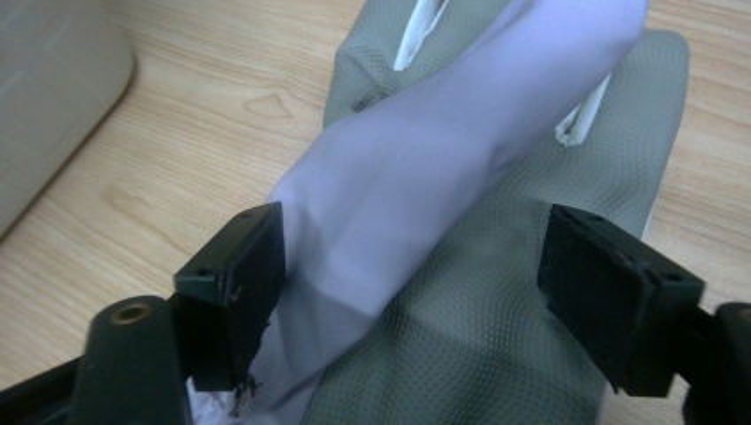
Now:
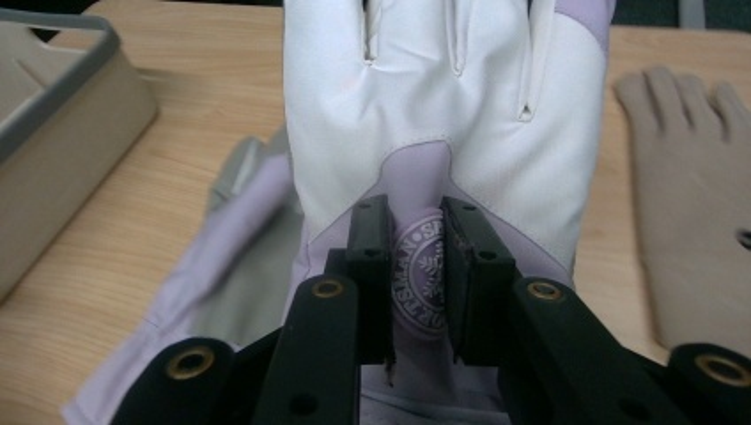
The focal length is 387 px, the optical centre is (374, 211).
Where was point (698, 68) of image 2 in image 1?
out of view
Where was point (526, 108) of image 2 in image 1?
moved
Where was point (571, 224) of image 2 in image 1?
moved
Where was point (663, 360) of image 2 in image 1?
out of view
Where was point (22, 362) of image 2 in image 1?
out of view
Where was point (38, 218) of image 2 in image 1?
out of view
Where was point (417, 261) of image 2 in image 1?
moved
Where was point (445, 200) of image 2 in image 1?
on the gripper
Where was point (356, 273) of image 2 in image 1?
on the gripper
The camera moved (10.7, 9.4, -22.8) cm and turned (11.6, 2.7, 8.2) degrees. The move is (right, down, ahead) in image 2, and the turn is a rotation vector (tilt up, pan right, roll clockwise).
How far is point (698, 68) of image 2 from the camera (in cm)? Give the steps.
Match in image 1: out of view, so can't triangulate
Depth ≈ 34.0 cm
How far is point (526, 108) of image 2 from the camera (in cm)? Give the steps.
Match in image 1: it moved, so can't triangulate
Depth ≈ 12.1 cm
